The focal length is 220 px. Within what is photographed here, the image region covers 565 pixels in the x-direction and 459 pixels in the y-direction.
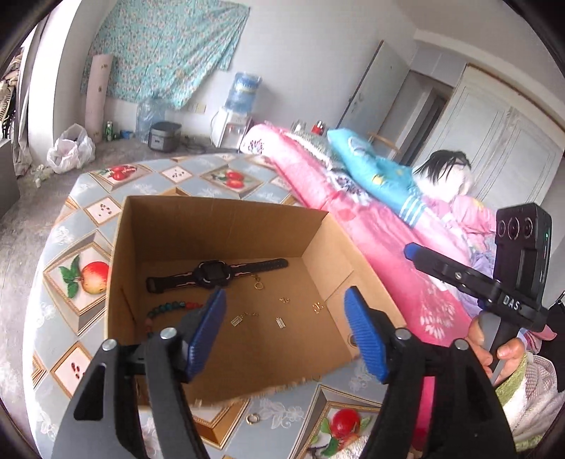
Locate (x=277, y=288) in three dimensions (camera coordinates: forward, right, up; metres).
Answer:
(0.335, -0.009, -0.080)

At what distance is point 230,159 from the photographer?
0.614 metres

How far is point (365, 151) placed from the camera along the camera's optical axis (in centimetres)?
83.8

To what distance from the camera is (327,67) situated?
1.770m

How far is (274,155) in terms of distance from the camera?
0.762 m

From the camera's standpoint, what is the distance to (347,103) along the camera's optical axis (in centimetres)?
221.0

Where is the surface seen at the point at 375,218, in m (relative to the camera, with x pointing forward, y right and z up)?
(0.623, 0.285, 0.060)

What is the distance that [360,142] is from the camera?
846 mm

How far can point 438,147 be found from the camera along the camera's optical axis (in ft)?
6.626

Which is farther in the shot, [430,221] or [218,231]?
[430,221]

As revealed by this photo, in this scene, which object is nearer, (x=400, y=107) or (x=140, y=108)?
(x=140, y=108)

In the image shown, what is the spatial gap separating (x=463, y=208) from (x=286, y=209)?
0.952m

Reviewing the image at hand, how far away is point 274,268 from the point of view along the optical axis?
1.180 ft

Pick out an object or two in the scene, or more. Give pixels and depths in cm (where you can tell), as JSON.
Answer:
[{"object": "water dispenser", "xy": [236, 117]}, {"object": "tablecloth", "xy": [70, 247]}, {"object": "rice cooker", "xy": [164, 136], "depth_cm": 132.3}, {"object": "pink blanket", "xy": [370, 226], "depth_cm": 55.2}, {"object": "beaded bracelet", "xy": [166, 309]}, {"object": "open cardboard box", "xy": [219, 219], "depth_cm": 27.9}]

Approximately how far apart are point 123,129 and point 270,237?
6.565ft

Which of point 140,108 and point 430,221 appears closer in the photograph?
point 430,221

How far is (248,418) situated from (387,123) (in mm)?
3491

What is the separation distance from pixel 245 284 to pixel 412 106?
3780mm
